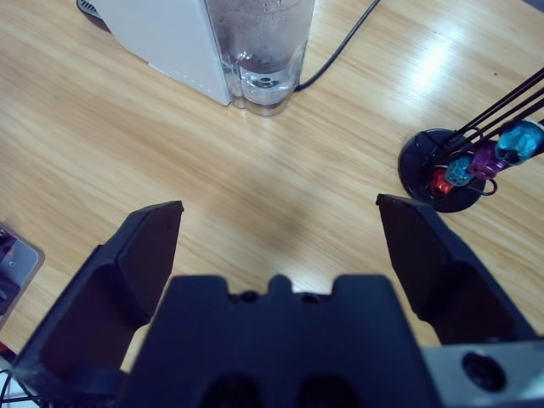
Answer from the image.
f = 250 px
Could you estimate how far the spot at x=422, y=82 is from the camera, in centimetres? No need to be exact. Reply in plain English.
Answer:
The spot at x=422, y=82 lies at roughly 35 cm from the camera.
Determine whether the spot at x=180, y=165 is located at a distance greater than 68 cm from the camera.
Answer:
No.
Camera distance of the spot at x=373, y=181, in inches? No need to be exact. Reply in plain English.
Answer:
Relative to the camera, the spot at x=373, y=181 sits at a depth of 13 in.
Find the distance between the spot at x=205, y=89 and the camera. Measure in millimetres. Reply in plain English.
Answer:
From the viewpoint of this photo, the spot at x=205, y=89 is 317 mm away.
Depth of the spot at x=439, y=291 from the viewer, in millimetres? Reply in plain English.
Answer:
Seen from the camera, the spot at x=439, y=291 lies at a depth of 82 mm.
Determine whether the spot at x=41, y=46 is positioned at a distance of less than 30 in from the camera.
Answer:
Yes.
